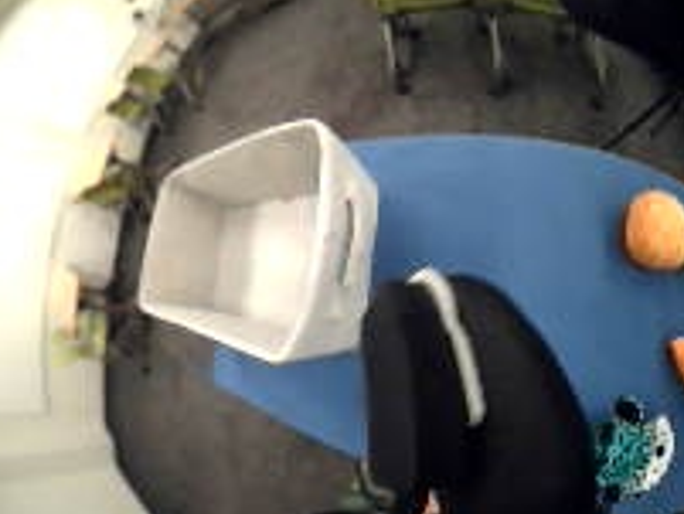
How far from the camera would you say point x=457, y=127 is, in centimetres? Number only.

116.6

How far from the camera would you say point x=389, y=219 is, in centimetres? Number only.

37.2

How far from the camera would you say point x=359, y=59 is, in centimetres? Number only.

148.5

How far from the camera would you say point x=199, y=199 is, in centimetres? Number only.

45.3

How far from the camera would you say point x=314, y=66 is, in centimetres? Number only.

163.0

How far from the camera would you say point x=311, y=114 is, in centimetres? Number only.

153.8

